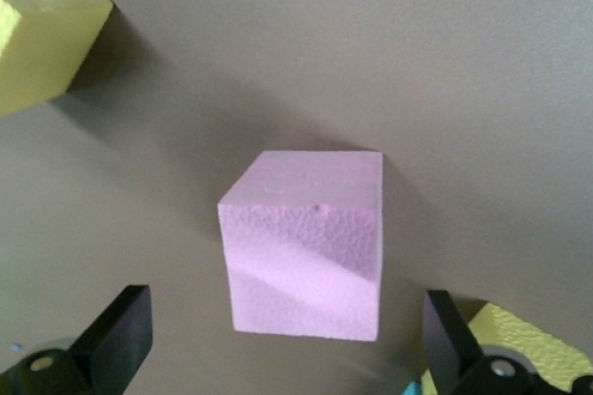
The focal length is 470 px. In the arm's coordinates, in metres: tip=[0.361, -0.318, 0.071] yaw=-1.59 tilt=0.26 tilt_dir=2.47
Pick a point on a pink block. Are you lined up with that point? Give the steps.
Pink block: at (304, 243)
Spot straight below the gripper: (297, 286)
Offset right in the picture ≈ 0.004 m
Offset up in the picture ≈ 0.019 m
Picture right, in the arm's axes = (cos(yaw), sin(yaw)) = (cos(-1.59), sin(-1.59)) = (-0.019, -1.000)
Picture up, in the arm's axes = (-sin(yaw), cos(yaw)) = (1.000, -0.019)
Move = offset right × picture right + offset up × picture up = 0.004 × (-0.019, -1.000) + 0.019 × (1.000, -0.019) = (0.019, -0.004) m
Target = tip + move = (0.361, -0.318) + (0.019, -0.004) = (0.380, -0.322) m
Distance to move = √(0.019² + (-0.004)²) = 0.019 m
Lined up (within 0.02 m)? 0.019 < 0.02, so yes
